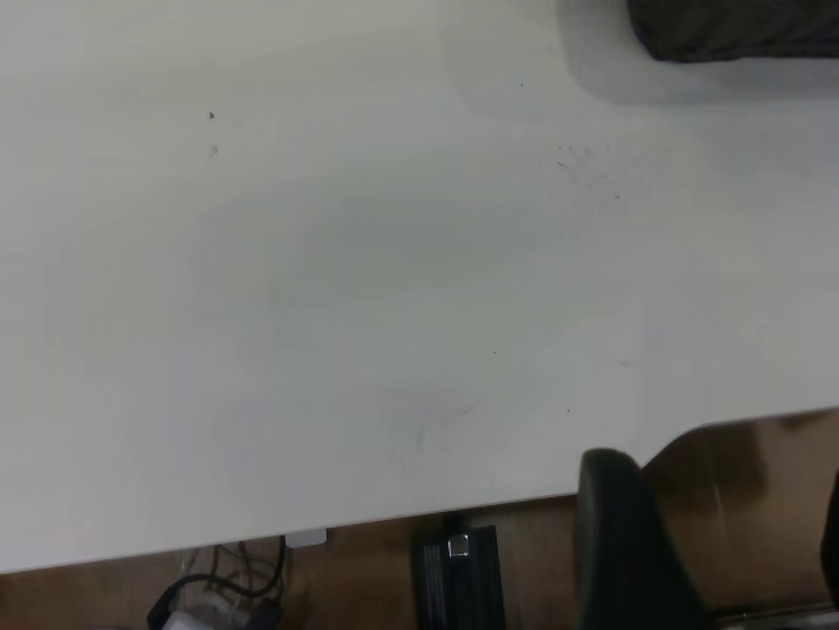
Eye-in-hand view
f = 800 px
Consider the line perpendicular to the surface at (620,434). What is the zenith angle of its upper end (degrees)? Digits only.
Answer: 0
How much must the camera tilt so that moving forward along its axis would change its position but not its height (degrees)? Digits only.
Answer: 74
